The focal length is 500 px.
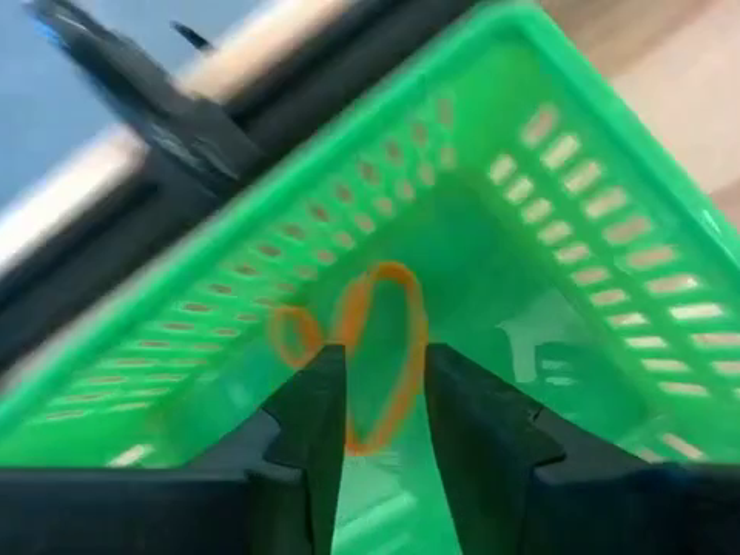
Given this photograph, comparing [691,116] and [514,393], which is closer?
[514,393]

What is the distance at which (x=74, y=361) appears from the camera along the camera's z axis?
0.325ft

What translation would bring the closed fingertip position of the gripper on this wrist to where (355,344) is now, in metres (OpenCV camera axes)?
(-0.009, 0.000, 0.039)

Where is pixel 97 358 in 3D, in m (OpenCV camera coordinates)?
(-0.058, 0.017, 0.103)

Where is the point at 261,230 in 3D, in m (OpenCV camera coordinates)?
(-0.022, -0.010, 0.102)

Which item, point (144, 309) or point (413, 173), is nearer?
point (144, 309)

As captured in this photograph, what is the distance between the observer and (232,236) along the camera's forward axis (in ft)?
0.325

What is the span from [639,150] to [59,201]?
15.4 cm

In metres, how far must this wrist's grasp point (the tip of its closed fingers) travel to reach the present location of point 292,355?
0.049

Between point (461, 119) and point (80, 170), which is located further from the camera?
point (80, 170)

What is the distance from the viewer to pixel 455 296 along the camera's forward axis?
146mm

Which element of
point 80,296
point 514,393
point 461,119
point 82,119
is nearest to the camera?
point 514,393

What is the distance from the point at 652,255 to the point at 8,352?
0.170m

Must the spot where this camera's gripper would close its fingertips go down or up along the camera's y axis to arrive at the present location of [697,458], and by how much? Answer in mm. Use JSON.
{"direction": "down", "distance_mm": 25}

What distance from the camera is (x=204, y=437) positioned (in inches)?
5.93

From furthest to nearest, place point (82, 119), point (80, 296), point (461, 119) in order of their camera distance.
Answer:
point (82, 119)
point (80, 296)
point (461, 119)

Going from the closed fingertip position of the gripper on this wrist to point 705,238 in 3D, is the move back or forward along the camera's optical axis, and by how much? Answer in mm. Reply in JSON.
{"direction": "back", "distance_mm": 23}

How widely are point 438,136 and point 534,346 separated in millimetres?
65

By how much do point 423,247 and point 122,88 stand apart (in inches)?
3.57

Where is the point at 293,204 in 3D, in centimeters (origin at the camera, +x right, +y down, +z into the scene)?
(-1.6, -1.5, 10.1)

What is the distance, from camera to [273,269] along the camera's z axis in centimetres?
12.2

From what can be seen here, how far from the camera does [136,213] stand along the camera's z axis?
0.138 meters

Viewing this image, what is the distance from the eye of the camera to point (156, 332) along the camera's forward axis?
0.359 ft

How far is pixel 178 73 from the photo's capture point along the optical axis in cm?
15.9

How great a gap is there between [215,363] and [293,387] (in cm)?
7.8

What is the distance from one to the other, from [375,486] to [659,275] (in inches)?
3.69

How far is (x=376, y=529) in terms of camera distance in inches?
5.68
